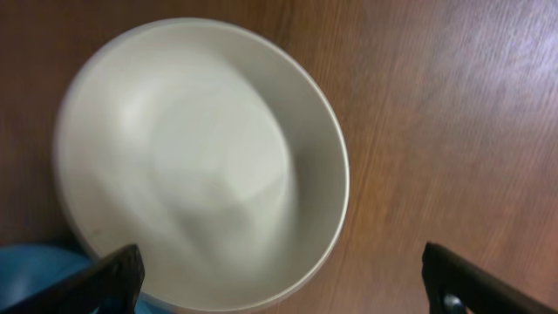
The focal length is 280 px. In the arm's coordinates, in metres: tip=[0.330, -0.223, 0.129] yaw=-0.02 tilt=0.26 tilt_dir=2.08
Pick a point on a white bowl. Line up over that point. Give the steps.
White bowl: pixel (200, 158)
Where the gripper would land: (300, 167)
Offset right in the picture: about -0.081 m
Offset up in the picture: about 0.004 m
Picture right, in the arm's axes = (cos(yaw), sin(yaw)) = (cos(-0.02), sin(-0.02)) = (1.000, -0.020)
Picture up, in the arm's axes = (-sin(yaw), cos(yaw)) = (0.020, 1.000)
Move = offset right * picture right + offset up * picture up = -0.081 * (1.000, -0.020) + 0.004 * (0.020, 1.000) = (-0.081, 0.006) m
Goal = tip + move = (0.330, -0.223) + (-0.081, 0.006) = (0.249, -0.217) m
Distance to move = sqrt((-0.081)^2 + 0.006^2) = 0.081 m
Lined up before moving (within 0.02 m)? 0.081 >= 0.02, so no
